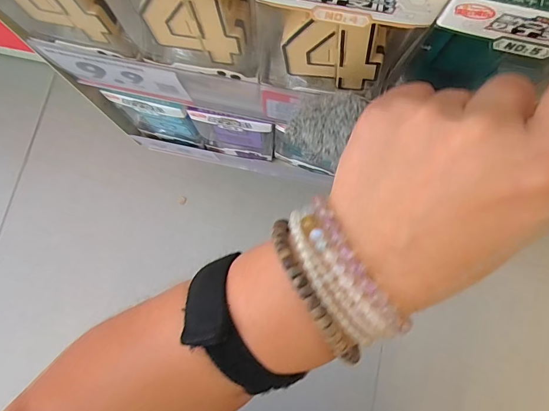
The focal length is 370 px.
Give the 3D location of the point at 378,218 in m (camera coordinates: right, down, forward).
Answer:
(0.038, 0.005, 0.140)

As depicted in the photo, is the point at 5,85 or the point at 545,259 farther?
the point at 5,85

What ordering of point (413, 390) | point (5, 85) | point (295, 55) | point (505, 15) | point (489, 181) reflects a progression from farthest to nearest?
point (5, 85) → point (413, 390) → point (295, 55) → point (505, 15) → point (489, 181)

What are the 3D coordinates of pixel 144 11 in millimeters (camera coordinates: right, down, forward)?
(-68, -102, 192)

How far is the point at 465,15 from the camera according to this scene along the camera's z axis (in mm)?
147

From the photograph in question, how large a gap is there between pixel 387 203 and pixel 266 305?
6.2 cm

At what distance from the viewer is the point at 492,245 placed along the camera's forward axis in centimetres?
12.6

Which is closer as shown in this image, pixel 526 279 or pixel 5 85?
pixel 526 279

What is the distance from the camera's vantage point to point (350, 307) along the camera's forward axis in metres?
0.145

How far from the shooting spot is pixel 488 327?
567 millimetres

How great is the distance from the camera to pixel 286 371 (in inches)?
6.34

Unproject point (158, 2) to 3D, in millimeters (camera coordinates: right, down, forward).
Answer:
(-58, -101, 182)

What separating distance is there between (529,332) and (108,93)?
641 mm

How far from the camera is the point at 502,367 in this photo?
22.14 inches

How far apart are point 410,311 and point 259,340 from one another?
0.199 ft

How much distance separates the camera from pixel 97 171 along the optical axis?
64.5cm

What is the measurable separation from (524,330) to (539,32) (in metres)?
0.555

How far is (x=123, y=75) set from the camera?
10.17 inches

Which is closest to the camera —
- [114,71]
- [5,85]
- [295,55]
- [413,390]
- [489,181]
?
[489,181]

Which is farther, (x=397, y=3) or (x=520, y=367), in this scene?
(x=520, y=367)

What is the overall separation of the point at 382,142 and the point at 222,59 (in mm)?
132

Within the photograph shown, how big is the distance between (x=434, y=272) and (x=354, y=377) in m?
0.476

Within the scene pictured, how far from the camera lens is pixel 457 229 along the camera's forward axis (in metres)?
0.127
